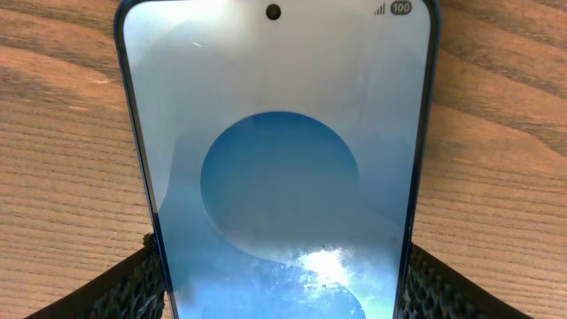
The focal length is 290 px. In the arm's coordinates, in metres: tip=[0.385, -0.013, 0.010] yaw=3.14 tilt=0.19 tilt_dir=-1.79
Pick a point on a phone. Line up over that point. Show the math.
Phone: at (278, 88)
Where the gripper would land: (282, 261)
Error right in the picture ≈ -0.001 m
Error up in the picture ≈ 0.056 m
Picture right, in the arm's axes = (cos(yaw), sin(yaw)) = (cos(3.14), sin(3.14)) = (-1.000, 0.002)
Picture up, in the arm's axes = (-sin(yaw), cos(yaw)) = (-0.002, -1.000)
Move = error right × picture right + error up × picture up = -0.001 × (-1.000, 0.002) + 0.056 × (-0.002, -1.000) = (0.001, -0.056) m
New position = tip + move = (0.385, -0.013) + (0.001, -0.056) = (0.386, -0.069) m
Distance to move = √(0.001² + (-0.056)²) = 0.056 m
Lined up already (within 0.02 m)? 0.056 ≥ 0.02, so no
